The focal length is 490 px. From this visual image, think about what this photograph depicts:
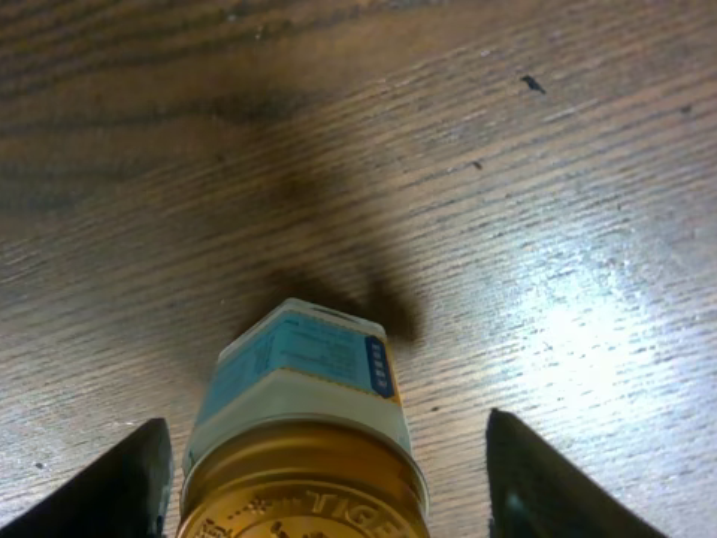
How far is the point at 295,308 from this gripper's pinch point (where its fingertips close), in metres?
0.029

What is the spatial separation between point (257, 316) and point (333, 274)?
21 millimetres

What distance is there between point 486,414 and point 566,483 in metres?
0.057

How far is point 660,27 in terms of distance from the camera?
9.6 cm

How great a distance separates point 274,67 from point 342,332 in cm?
5.5

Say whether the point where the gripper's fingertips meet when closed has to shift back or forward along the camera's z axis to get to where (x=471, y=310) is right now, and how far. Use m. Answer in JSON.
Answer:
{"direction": "forward", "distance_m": 0.020}

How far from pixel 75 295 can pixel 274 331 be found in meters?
0.049

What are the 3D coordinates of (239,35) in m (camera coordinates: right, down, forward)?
(-0.023, -0.045, 0.090)

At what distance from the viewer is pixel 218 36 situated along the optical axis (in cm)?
9.0

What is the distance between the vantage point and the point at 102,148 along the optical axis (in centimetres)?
9.5

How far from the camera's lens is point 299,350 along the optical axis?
0.305 feet

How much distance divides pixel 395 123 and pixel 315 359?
0.049 metres

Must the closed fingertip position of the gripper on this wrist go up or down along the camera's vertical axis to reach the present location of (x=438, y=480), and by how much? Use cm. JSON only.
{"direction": "down", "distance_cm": 2.2}

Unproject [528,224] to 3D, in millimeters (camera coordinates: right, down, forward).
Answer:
(36, -9, 108)

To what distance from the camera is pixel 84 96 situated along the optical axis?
0.091 meters

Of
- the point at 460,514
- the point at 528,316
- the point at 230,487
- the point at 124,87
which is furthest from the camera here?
the point at 460,514

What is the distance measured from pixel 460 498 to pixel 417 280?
0.219ft

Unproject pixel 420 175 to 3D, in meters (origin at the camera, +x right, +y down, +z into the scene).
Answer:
(0.013, -0.019, 0.102)

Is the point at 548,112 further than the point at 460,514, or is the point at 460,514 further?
the point at 460,514

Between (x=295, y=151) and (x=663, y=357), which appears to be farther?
(x=663, y=357)

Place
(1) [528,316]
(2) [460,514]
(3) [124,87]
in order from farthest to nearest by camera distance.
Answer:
(2) [460,514] → (1) [528,316] → (3) [124,87]

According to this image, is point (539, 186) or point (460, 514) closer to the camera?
point (539, 186)

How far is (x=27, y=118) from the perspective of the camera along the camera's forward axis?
92mm

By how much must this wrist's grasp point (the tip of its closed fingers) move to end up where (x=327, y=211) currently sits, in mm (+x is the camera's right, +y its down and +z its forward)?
(3, -47, 9)

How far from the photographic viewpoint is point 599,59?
0.097 metres

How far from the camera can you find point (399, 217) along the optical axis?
0.105 metres

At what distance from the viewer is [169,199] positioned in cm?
10.0
